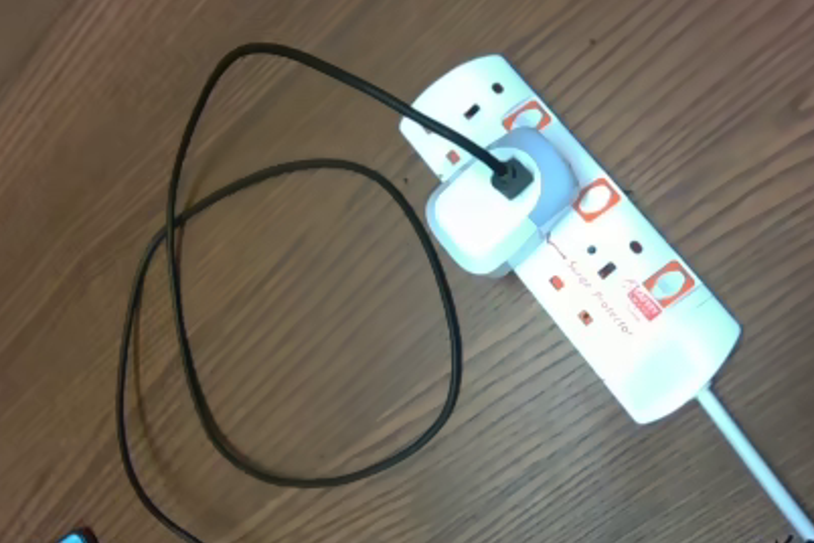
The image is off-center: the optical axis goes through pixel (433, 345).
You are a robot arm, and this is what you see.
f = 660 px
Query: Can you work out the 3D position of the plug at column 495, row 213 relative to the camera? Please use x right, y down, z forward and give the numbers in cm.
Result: 2.8, -6.1, 30.3
